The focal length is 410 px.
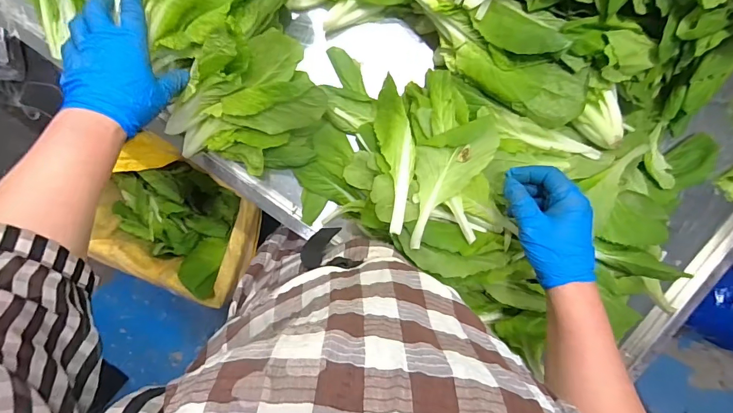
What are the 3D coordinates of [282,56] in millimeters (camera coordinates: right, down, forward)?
(-104, -186, 508)

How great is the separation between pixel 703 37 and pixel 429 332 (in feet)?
1.44

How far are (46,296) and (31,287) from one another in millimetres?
11

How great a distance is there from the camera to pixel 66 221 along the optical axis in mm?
337

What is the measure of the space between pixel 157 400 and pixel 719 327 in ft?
5.38

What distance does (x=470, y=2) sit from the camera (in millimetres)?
448

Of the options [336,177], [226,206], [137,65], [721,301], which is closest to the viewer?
[137,65]

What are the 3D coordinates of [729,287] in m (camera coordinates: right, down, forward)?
(1.015, 0.226, 1.147)

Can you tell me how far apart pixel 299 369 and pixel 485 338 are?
0.568ft

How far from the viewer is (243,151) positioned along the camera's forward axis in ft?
1.77

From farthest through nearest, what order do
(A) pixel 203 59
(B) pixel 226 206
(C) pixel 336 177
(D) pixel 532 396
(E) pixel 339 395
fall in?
(B) pixel 226 206
(C) pixel 336 177
(A) pixel 203 59
(D) pixel 532 396
(E) pixel 339 395

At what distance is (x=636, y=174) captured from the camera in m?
0.57

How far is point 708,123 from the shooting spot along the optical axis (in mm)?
607

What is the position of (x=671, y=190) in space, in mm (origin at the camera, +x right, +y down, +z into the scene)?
(418, -22, 562)

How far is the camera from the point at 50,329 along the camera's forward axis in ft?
1.02

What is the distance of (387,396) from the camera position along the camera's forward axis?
0.797 feet

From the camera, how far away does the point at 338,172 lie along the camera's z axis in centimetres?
56.3

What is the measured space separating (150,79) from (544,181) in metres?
0.42

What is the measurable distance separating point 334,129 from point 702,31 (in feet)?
1.40

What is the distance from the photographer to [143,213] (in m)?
0.94

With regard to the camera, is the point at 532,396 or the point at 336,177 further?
the point at 336,177

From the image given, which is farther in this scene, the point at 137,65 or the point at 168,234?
the point at 168,234

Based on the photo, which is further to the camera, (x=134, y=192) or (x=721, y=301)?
(x=721, y=301)
